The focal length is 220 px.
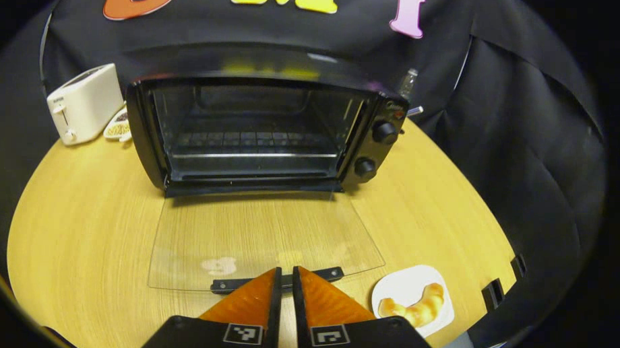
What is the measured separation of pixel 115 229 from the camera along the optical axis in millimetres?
190

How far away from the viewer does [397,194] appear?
37.3 cm

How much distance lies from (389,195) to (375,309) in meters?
0.228

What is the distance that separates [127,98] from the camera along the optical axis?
0.143 meters

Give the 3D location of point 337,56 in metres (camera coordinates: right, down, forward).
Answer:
(0.099, -0.440, 0.606)

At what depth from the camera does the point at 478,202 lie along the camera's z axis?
42.3 centimetres

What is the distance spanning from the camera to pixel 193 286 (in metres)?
0.180

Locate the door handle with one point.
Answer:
[287,281]

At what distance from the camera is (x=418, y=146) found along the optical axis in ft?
1.815

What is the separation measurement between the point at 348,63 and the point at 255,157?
0.821ft

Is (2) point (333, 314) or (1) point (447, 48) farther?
(1) point (447, 48)

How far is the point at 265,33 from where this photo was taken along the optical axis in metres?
0.493

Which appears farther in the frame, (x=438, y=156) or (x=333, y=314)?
(x=438, y=156)

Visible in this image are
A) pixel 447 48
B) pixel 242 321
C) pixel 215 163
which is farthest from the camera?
pixel 447 48

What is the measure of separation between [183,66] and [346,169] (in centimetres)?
26.3

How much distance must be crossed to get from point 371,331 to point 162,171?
0.288 meters

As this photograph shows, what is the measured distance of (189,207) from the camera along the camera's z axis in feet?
0.842

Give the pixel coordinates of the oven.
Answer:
(263,132)

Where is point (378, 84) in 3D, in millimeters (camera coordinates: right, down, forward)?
(92, -135, 253)
